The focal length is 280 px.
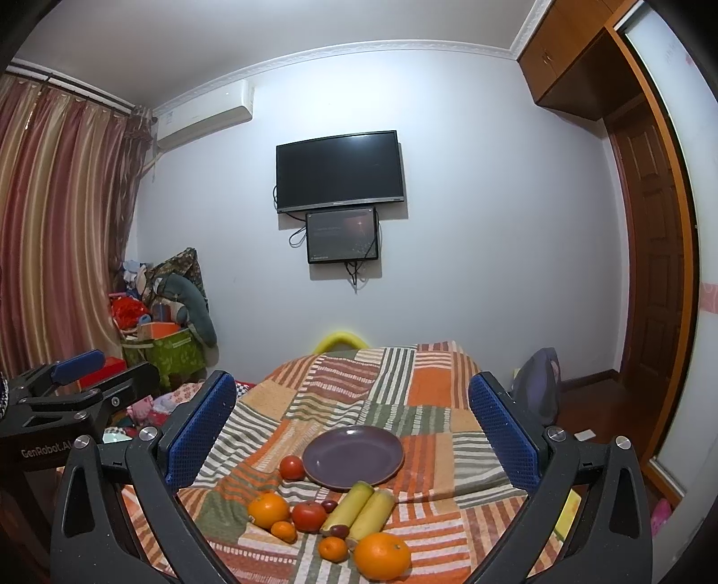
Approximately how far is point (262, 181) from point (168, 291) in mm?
930

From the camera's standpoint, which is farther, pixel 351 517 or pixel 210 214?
pixel 210 214

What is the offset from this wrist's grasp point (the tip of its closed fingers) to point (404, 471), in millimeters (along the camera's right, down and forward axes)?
(92, 267, 282)

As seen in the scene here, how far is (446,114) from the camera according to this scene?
136.5 cm

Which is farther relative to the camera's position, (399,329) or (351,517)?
(399,329)

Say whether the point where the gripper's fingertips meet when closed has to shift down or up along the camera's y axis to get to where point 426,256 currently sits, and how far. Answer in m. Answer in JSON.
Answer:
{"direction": "up", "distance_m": 0.266}

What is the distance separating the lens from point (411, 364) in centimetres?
82.8

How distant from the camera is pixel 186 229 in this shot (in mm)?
1665

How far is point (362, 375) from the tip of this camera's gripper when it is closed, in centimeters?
68.8

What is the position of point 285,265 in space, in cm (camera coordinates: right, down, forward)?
(-38.7, -19.1, 160.4)

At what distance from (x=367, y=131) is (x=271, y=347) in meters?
1.455

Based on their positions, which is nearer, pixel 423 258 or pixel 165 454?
pixel 165 454

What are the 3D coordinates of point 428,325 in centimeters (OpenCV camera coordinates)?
(44.5, 15.9, 153.8)

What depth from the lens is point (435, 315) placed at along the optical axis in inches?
60.08

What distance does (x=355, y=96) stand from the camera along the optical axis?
1422 millimetres

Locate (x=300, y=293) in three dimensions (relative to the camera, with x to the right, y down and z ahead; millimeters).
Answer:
(-292, -26, 1611)

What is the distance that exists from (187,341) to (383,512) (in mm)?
1645

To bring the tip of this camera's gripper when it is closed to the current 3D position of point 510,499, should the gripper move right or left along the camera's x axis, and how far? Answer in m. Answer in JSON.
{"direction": "right", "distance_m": 0.238}

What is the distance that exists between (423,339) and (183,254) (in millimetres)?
1607

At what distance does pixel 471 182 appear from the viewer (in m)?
1.406

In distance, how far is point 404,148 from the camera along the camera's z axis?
1.433 metres

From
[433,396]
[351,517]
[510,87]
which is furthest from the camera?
[510,87]

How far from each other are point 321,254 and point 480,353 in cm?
110.3

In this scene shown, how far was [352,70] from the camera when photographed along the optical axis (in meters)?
1.395

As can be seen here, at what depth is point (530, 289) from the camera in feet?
4.690

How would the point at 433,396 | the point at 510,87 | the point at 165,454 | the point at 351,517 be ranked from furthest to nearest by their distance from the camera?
the point at 510,87
the point at 433,396
the point at 351,517
the point at 165,454

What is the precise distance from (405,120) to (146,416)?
2015 mm
